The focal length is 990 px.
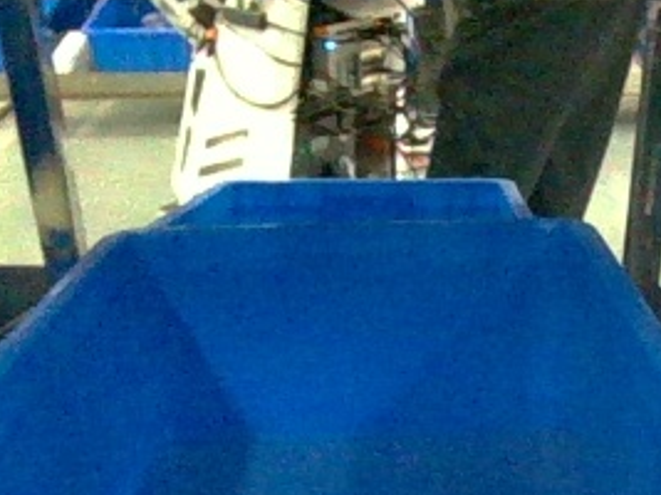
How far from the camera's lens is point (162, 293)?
0.706 m

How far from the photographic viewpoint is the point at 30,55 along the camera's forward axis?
1089 millimetres

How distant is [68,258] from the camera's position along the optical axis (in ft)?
3.875

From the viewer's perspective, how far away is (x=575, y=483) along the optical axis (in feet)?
2.100

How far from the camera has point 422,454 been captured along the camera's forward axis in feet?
2.293

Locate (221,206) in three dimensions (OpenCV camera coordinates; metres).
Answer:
(-0.110, -0.039, 1.057)

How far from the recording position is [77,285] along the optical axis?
0.598m

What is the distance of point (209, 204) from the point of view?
1.009m

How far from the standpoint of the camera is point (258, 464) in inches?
27.57

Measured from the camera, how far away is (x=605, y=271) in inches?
23.37
